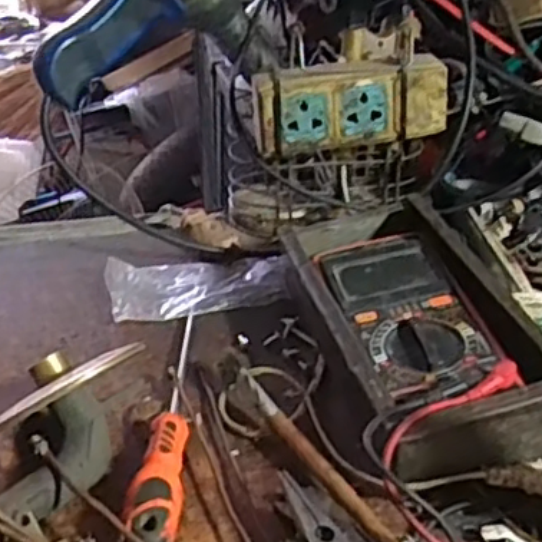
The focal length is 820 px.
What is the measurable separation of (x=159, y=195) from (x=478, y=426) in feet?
4.988

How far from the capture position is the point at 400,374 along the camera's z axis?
1.506ft

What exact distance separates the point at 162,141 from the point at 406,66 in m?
1.532

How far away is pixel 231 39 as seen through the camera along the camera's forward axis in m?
0.594

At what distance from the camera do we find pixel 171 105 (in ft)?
6.568

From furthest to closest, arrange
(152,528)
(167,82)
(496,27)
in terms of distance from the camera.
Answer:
1. (167,82)
2. (496,27)
3. (152,528)

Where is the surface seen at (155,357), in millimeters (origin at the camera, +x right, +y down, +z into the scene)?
(-74, 55, 525)

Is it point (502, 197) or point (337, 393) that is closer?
point (337, 393)

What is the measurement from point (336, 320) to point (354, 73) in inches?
7.33

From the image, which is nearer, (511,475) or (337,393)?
(511,475)

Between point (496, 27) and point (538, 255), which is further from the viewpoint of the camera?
point (496, 27)

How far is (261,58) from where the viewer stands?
2.001 ft

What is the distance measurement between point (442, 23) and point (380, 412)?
0.340 meters

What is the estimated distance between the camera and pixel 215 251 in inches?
24.27

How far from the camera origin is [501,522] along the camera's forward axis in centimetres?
42.0

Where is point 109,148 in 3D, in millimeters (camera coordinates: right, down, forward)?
(-437, -332, 2214)

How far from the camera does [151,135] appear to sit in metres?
2.038

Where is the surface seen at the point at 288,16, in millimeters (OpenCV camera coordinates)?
(13, -193, 626)

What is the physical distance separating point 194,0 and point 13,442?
1.006 feet

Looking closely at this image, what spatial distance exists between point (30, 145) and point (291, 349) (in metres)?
1.715

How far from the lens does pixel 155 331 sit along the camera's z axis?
0.549 meters

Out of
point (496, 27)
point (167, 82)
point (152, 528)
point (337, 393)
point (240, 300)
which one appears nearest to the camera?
point (152, 528)

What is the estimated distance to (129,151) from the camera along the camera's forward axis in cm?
218.2
